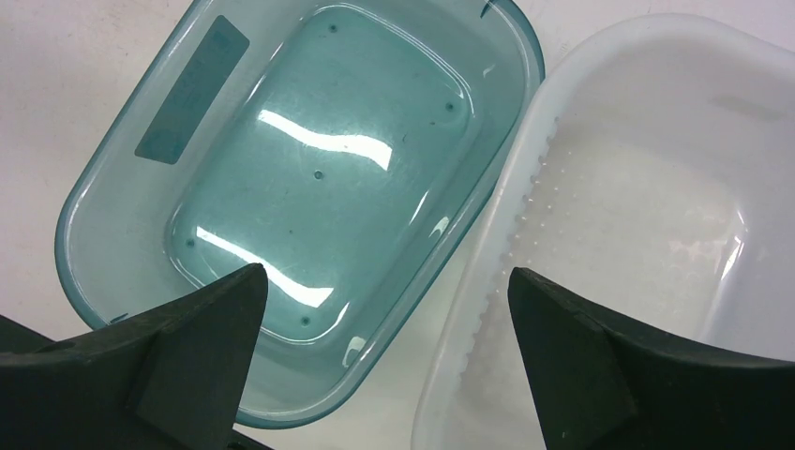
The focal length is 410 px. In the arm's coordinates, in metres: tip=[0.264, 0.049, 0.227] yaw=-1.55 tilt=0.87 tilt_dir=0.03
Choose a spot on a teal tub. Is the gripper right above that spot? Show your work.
Teal tub: pixel (309, 178)
Going straight down, the gripper lands at: (391, 243)
Gap right in the picture ≈ -0.075 m
Gap up in the picture ≈ 0.060 m
Picture right, in the arm's axes = (cos(yaw), sin(yaw)) = (cos(-1.55), sin(-1.55)) = (0.021, -1.000)
Picture up, in the arm's axes = (-sin(yaw), cos(yaw)) = (1.000, 0.021)
Move = gap right × picture right + gap up × picture up = -0.075 × (0.021, -1.000) + 0.060 × (1.000, 0.021) = (0.058, 0.076) m
Goal = tip + move = (0.264, 0.049) + (0.058, 0.076) = (0.322, 0.125) m
Length of the move = √(0.058² + 0.076²) = 0.096 m
Lined up (within 0.02 m)? 0.096 ≥ 0.02, so no
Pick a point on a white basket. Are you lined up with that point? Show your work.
White basket: pixel (656, 187)
Going straight down, the gripper lands at: (391, 243)
Gap right in the picture ≈ 0.244 m
Gap up in the picture ≈ 0.052 m
Picture right, in the arm's axes = (cos(yaw), sin(yaw)) = (cos(-1.55), sin(-1.55)) = (0.021, -1.000)
Picture up, in the arm's axes = (-sin(yaw), cos(yaw)) = (1.000, 0.021)
Move = gap right × picture right + gap up × picture up = 0.244 × (0.021, -1.000) + 0.052 × (1.000, 0.021) = (0.057, -0.243) m
Goal = tip + move = (0.264, 0.049) + (0.057, -0.243) = (0.321, -0.194) m
Length of the move = √(0.057² + (-0.243)²) = 0.250 m
Lined up (within 0.02 m)? 0.250 ≥ 0.02, so no
